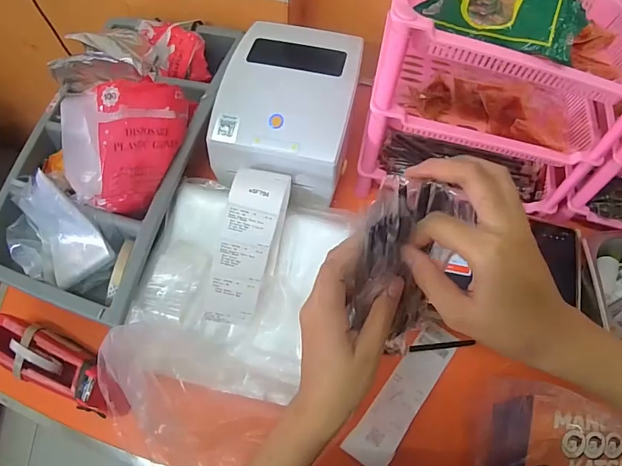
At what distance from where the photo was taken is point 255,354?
22.58 inches

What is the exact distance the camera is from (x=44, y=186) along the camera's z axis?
52.7 centimetres

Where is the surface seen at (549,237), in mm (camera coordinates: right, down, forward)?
(361, 10, 634)

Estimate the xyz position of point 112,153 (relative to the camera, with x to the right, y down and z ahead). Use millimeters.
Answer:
(-231, -88, 490)

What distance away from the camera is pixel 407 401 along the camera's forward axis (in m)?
0.56

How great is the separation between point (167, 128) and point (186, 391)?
1.056ft

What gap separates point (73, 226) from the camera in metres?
0.56

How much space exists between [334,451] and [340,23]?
2.384 feet

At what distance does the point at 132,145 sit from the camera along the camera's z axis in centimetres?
51.1

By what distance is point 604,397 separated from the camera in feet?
0.86

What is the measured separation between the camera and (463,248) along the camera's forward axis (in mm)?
260

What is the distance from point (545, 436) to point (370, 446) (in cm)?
20.3

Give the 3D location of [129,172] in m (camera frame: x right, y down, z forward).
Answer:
(-0.221, -0.070, 0.523)

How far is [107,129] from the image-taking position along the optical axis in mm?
491

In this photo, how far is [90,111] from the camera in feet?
1.61
